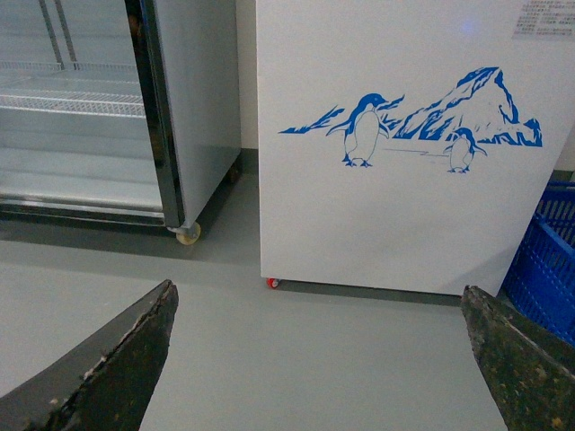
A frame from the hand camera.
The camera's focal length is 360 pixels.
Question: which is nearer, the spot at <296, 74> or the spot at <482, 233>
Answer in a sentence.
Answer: The closer one is the spot at <296, 74>.

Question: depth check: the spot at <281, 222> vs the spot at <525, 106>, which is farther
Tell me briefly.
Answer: The spot at <281, 222>.

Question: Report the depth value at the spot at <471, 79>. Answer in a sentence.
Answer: It's about 54.0 centimetres away.

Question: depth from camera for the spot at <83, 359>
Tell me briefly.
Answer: Estimated at 6.8 centimetres.

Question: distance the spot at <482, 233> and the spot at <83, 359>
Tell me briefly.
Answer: approx 74.1 centimetres

